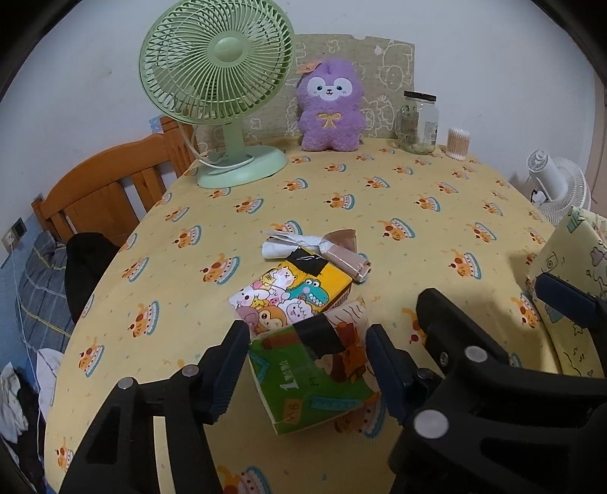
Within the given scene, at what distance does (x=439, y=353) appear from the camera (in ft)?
0.212

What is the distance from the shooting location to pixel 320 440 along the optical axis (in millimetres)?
105

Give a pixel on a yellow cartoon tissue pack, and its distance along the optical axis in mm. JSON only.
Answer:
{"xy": [292, 293], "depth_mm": 155}

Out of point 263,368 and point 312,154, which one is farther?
point 312,154

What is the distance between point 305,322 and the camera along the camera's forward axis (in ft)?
0.374

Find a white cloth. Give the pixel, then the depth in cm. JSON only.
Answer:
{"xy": [281, 247], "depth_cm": 19.3}

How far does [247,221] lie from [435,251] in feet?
0.685

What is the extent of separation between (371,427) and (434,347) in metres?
0.076

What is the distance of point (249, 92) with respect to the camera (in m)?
0.249

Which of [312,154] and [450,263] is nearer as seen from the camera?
[450,263]

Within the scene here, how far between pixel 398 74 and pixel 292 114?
0.947 feet

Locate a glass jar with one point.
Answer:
(417, 122)

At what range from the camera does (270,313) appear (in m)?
0.146

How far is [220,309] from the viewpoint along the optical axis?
6.97 inches

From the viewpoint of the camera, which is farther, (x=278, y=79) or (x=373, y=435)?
(x=278, y=79)

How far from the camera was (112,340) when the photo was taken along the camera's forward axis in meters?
0.153

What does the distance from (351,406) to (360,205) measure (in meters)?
0.230

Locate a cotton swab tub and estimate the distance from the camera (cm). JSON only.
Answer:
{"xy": [458, 143], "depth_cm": 39.6}

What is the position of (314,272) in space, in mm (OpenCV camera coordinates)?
(6, 5, 165)

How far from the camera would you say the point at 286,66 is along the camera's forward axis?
251mm

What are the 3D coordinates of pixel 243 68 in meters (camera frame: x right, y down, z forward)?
(-0.079, -0.249, 0.210)

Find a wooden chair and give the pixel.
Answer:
[99,194]

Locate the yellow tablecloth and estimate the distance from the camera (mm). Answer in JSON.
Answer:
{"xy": [379, 205], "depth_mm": 270}
